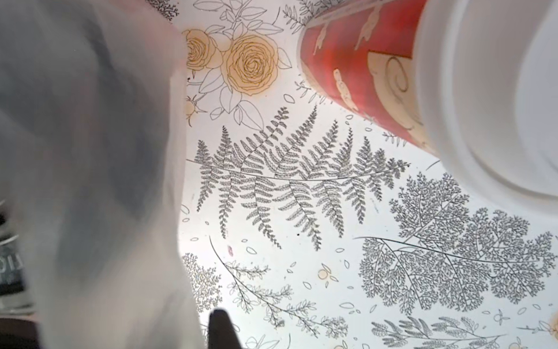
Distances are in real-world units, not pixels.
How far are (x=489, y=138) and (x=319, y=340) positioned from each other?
0.849ft

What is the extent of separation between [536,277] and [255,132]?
25.3 centimetres

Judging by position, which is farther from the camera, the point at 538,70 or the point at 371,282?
the point at 371,282

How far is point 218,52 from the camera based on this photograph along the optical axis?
0.260m

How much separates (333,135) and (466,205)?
11.8 cm

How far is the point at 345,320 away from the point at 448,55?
265 mm

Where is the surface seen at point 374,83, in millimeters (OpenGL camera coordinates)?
(36, 35, -165)

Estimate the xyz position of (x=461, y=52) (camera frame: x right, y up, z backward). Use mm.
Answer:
(46, 31, -113)

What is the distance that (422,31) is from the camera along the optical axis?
4.74 inches

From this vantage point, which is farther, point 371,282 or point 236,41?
point 371,282

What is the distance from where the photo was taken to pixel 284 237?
31.0 centimetres

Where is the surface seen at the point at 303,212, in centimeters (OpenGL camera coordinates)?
(1.5, -2.4, -30.9)

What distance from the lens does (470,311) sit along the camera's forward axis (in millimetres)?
370

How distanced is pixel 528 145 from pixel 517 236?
27.4 cm

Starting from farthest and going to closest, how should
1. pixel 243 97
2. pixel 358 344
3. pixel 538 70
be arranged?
pixel 358 344 > pixel 243 97 > pixel 538 70

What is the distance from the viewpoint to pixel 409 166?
0.322 meters

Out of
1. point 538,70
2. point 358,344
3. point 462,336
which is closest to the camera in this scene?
point 538,70

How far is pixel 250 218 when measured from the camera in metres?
0.299

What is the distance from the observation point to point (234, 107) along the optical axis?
0.273 meters

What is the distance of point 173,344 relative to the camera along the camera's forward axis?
0.288 ft

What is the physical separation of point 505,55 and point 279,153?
0.191 metres

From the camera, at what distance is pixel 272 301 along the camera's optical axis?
12.67 inches
